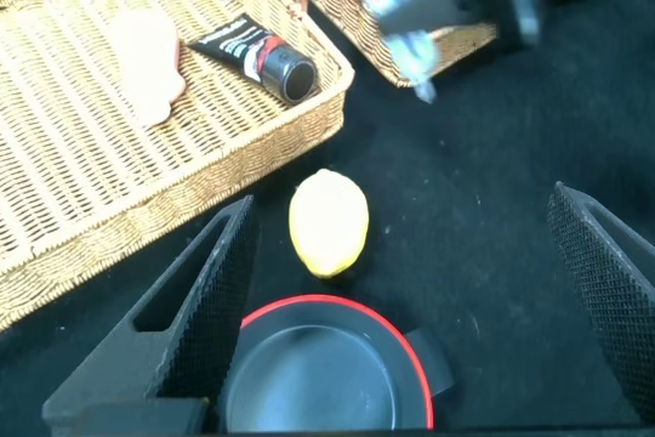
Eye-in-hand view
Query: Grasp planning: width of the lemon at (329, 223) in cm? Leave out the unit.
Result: 6.7
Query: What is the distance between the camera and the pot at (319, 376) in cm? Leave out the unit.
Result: 29.9
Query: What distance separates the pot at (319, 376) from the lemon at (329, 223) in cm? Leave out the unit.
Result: 11.7
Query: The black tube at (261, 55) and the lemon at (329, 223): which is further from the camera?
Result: black tube
